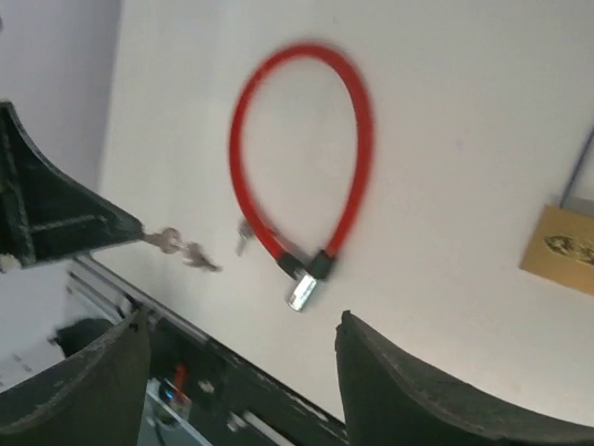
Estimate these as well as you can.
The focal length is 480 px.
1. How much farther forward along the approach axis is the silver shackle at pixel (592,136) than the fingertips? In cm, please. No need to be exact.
about 17 centimeters
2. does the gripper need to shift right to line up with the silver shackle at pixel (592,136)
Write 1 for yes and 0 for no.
1
